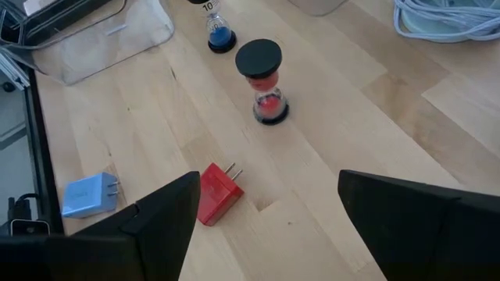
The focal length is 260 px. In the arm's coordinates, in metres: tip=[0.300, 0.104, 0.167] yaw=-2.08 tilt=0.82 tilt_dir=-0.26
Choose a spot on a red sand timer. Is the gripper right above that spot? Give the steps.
Red sand timer: at (259, 58)
Spot straight below the gripper: (303, 226)
Offset right in the picture ≈ -0.023 m
Offset up in the picture ≈ 0.148 m
Picture right, in the arm's axes = (cos(yaw), sin(yaw)) = (cos(-2.08), sin(-2.08)) = (-0.487, -0.873)
Picture up, in the arm's axes = (-sin(yaw), cos(yaw)) = (0.873, -0.487)
Move = offset right * picture right + offset up * picture up = -0.023 * (-0.487, -0.873) + 0.148 * (0.873, -0.487) = (0.140, -0.052) m
Goal = tip + move = (0.300, 0.104) + (0.140, -0.052) = (0.440, 0.052) m
Length of the move = sqrt(0.140^2 + (-0.052)^2) = 0.149 m
Lined up (within 0.02 m)? 0.149 >= 0.02, so no
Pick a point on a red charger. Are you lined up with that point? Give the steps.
Red charger: at (221, 191)
Spot straight below the gripper: (303, 226)
Offset right in the picture ≈ -0.083 m
Offset up in the picture ≈ 0.036 m
Picture right, in the arm's axes = (cos(yaw), sin(yaw)) = (cos(-2.08), sin(-2.08)) = (-0.487, -0.873)
Picture up, in the arm's axes = (-sin(yaw), cos(yaw)) = (0.873, -0.487)
Move = offset right * picture right + offset up * picture up = -0.083 * (-0.487, -0.873) + 0.036 * (0.873, -0.487) = (0.072, 0.055) m
Goal = tip + move = (0.300, 0.104) + (0.072, 0.055) = (0.372, 0.159) m
Length of the move = sqrt(0.072^2 + 0.055^2) = 0.091 m
Lined up (within 0.02 m)? 0.091 >= 0.02, so no
